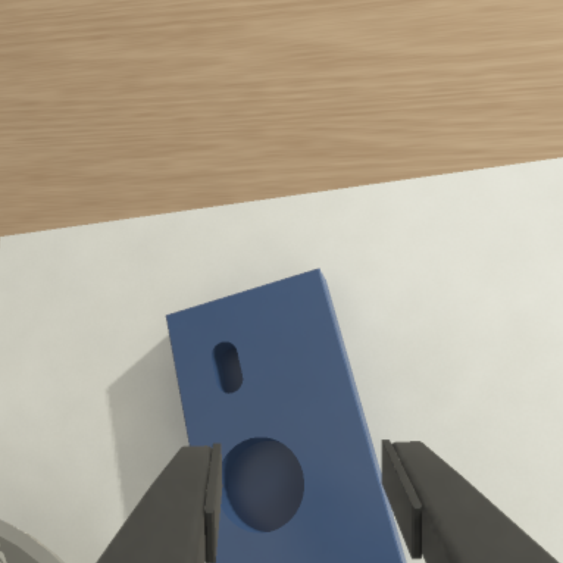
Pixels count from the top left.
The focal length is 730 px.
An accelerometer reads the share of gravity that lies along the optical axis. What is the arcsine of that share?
roughly 69 degrees
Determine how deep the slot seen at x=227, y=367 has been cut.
roughly 0.011 metres
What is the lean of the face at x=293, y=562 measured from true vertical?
roughly 90 degrees
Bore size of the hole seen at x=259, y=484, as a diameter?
roughly 0.027 metres
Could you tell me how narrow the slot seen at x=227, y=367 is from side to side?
roughly 0.009 metres
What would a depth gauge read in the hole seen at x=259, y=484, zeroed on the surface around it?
roughly 0.012 metres
